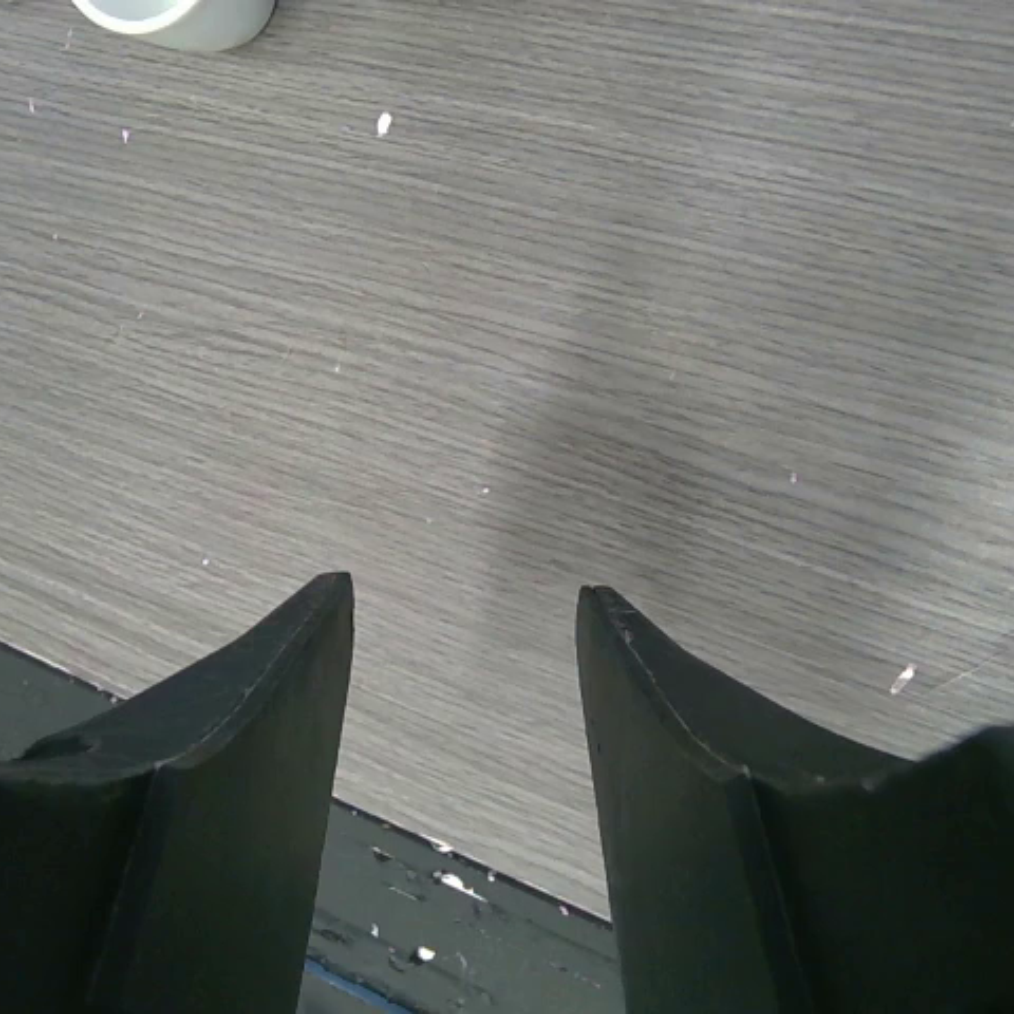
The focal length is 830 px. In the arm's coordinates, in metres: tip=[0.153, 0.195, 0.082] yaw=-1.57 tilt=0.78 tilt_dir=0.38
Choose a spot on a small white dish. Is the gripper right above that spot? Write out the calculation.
Small white dish: pixel (193, 36)
Going straight down, the gripper lands at: (559, 536)
Gap right in the picture ≈ -0.083 m
Gap up in the picture ≈ 0.119 m
Picture right, in the arm's axes = (cos(yaw), sin(yaw)) = (cos(-1.57), sin(-1.57)) = (0.001, -1.000)
Picture up, in the arm's axes = (-sin(yaw), cos(yaw)) = (1.000, 0.001)
Move = gap right × picture right + gap up × picture up = -0.083 × (0.001, -1.000) + 0.119 × (1.000, 0.001) = (0.119, 0.083) m
New position = tip + move = (0.153, 0.195) + (0.119, 0.083) = (0.272, 0.278) m
Distance to move = √(0.119² + 0.083²) = 0.145 m
Lined up (within 0.02 m)? 0.145 ≥ 0.02, so no
